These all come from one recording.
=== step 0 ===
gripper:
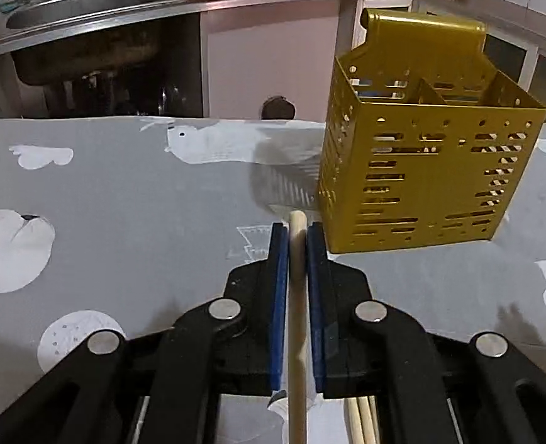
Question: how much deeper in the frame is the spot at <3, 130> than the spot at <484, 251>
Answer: 8.0 cm, approximately.

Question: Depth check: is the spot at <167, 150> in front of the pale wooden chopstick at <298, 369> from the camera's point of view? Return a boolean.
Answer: false

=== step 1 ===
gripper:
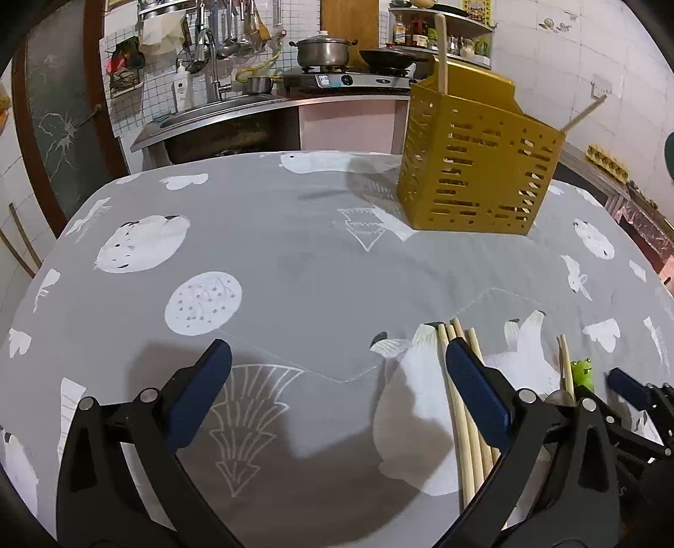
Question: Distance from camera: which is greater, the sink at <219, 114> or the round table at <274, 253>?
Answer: The sink lies farther out.

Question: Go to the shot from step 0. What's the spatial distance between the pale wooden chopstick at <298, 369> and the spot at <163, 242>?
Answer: Just about 20.0 cm.

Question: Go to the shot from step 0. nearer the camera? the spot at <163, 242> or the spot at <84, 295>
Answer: The spot at <84, 295>, it seems.

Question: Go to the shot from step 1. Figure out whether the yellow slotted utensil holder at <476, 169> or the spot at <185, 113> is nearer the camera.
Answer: The yellow slotted utensil holder at <476, 169> is closest.

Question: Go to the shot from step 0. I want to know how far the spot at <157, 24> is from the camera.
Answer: About 93.6 cm from the camera.

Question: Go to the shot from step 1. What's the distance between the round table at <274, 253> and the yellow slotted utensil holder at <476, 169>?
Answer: It comes to 18.9 cm.

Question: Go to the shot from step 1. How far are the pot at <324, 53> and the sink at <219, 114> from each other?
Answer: Around 59.2 cm.

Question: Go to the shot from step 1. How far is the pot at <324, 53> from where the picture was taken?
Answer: Estimated at 87.0 cm.

